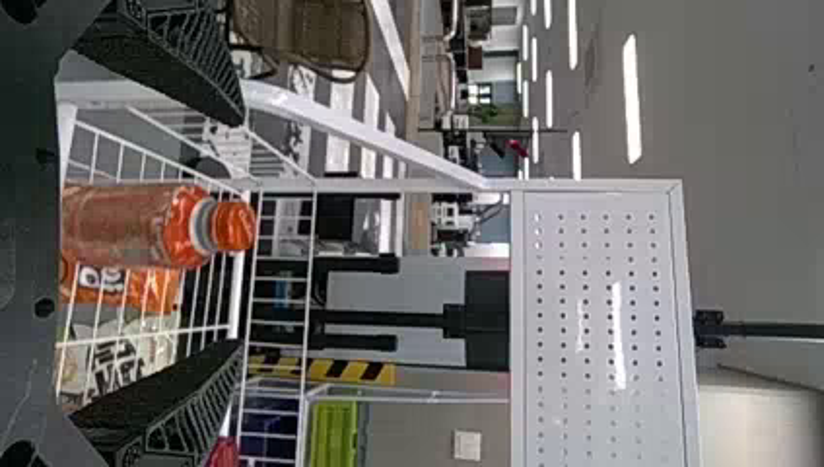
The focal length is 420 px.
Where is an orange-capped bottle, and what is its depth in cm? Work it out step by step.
Location: (135, 226)
Edge pixels: (159, 183), (159, 265)
Size in pixels = 265 − 183 = 82 px
True size ≈ 6.0 cm
Distance = focal length × true size ÷ size in pixels = 420 × 6.0 ÷ 82 = 30.7 cm
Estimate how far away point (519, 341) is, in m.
0.471
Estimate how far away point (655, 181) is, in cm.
47.8
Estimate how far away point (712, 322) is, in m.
1.219
